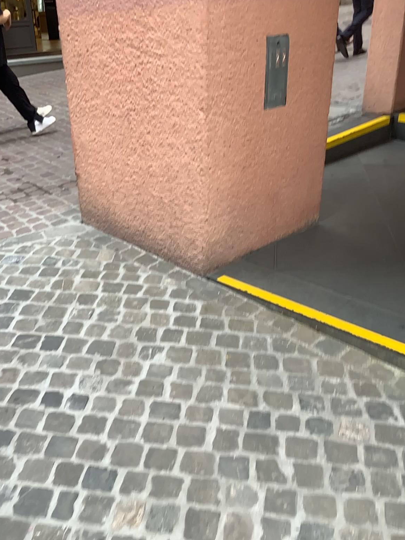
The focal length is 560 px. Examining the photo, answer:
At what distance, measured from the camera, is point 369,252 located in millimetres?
2851

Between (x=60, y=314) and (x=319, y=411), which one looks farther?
(x=60, y=314)

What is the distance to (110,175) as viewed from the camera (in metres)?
2.87

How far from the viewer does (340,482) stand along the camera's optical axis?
1.65m

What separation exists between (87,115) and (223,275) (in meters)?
1.10

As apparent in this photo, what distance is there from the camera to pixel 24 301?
98.4 inches

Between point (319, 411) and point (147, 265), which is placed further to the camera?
point (147, 265)

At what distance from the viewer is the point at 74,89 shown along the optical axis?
9.34 feet

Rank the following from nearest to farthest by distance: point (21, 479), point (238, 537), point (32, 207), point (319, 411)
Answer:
point (238, 537), point (21, 479), point (319, 411), point (32, 207)

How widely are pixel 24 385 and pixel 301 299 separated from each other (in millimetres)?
1191

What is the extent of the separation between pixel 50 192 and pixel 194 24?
187cm

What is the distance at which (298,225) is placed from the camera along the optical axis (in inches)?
122

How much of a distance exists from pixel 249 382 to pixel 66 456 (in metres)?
0.69

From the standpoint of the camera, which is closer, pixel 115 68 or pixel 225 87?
pixel 225 87

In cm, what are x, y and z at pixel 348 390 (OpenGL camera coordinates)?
(52, -43, -199)

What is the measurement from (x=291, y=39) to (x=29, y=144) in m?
3.07

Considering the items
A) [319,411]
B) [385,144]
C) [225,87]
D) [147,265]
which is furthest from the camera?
[385,144]

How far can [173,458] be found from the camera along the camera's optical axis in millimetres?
1736

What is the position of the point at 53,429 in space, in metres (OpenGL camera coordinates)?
(-0.50, -0.53, -1.84)

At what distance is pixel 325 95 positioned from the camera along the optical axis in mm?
2841

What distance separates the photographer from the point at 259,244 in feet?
9.38

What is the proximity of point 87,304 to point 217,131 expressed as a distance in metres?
0.95

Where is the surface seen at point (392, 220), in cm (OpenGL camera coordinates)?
(109, 28, -323)
